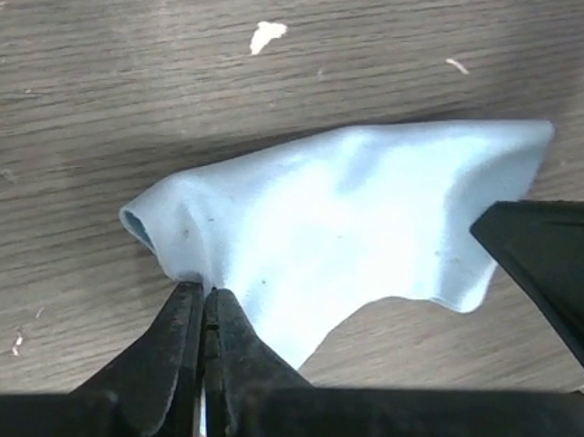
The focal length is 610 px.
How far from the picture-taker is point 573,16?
0.202m

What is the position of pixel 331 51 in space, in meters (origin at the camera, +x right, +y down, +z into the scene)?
(0.010, -0.044, 0.165)

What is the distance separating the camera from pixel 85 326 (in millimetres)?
165

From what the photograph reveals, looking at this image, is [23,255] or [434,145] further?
[434,145]

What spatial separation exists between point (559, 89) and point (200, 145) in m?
0.127

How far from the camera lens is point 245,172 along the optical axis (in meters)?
0.159

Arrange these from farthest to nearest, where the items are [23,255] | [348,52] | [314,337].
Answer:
1. [314,337]
2. [348,52]
3. [23,255]

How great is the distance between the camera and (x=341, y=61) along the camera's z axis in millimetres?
167

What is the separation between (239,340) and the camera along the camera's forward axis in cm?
10.6

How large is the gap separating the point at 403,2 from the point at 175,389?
12.7 centimetres

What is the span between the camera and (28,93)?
0.130 meters

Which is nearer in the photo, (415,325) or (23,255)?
(23,255)

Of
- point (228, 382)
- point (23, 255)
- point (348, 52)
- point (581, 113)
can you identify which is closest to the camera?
point (228, 382)

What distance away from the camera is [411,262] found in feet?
0.650

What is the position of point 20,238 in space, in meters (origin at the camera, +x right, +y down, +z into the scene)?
(-0.068, 0.005, 0.144)

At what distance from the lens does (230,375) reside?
88 mm

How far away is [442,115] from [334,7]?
0.055 m

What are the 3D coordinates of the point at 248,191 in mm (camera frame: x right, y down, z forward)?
(-12, -7, 157)

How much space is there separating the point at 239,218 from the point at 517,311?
6.10 inches

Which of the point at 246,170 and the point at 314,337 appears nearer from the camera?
the point at 246,170

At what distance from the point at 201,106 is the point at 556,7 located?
0.117 m

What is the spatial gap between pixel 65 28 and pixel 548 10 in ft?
0.473

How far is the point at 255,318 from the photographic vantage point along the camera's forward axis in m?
0.171
